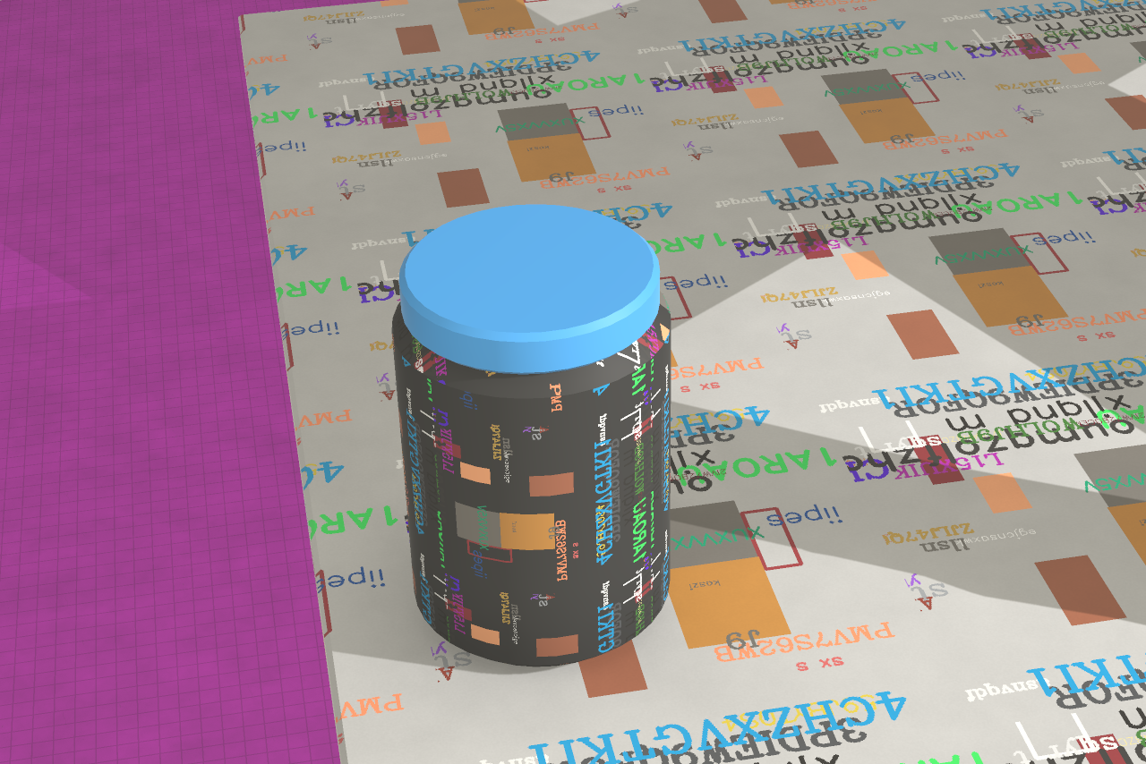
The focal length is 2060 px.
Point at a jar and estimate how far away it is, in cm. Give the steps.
Pixel: (535, 432)
Edges: (531, 204), (531, 666)
Span in pixels = 666 - 204 = 462 px
Real span: about 15.2 cm
Depth = focal length * real span / span in pixels = 2060 * 15.2 / 462 = 67.8 cm
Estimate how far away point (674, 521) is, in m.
0.752
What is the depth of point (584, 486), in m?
0.643
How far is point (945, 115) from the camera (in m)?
1.013
